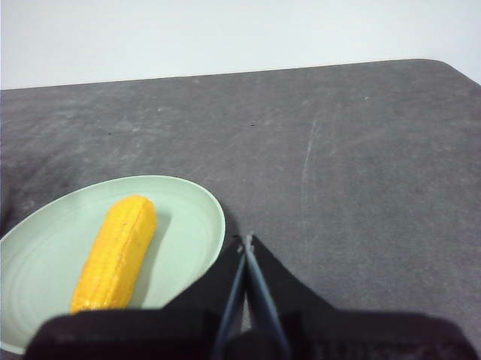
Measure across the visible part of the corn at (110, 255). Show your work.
True size ≈ 4.0 cm
Edge pixels: (91, 248), (140, 266)
Size in pixels = sqrt((140 - 91)^2 + (266 - 248)^2) = 52 px
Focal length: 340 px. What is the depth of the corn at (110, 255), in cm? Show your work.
Depth = focal length * true size / size in pixels = 340 * 4.0 / 52 = 26.2 cm
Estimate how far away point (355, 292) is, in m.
0.253
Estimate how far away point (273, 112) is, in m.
0.549
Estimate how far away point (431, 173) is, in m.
0.368
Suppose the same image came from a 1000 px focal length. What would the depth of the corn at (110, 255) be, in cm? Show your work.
Depth = focal length * true size / size in pixels = 1000 * 4.0 / 52 = 76.9 cm
